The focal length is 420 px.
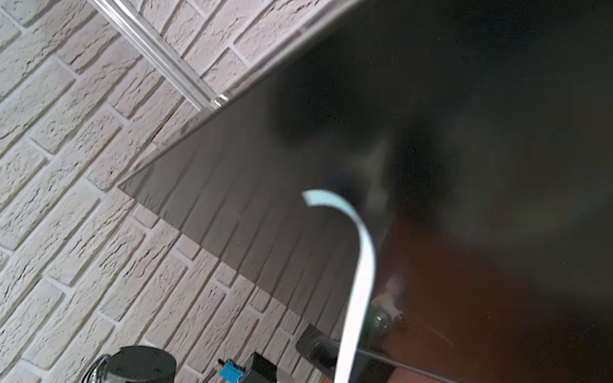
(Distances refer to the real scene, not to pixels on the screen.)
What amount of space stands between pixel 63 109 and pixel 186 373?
47.4 cm

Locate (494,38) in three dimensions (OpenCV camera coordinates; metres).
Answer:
(0.042, -0.031, 0.097)

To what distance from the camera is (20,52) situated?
0.726 meters

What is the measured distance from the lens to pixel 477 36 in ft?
0.325

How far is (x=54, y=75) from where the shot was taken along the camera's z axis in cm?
74.5

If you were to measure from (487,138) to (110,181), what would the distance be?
74.9cm

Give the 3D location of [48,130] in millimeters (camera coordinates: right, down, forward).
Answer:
(-413, -85, 725)

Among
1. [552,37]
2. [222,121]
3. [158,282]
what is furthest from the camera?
[158,282]

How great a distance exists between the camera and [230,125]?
0.672 feet

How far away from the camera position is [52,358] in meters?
0.667

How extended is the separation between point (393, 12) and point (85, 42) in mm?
801

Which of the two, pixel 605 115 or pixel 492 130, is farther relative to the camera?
pixel 492 130

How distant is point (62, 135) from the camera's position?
0.734m

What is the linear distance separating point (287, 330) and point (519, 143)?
843mm

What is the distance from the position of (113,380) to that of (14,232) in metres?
0.472

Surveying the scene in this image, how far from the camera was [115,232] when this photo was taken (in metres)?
0.749

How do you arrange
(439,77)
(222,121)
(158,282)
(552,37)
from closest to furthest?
(552,37) < (439,77) < (222,121) < (158,282)

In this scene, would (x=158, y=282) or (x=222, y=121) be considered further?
(x=158, y=282)

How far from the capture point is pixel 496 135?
0.118m

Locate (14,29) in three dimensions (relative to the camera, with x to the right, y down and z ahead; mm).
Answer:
(-455, -230, 728)

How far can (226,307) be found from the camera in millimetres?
832
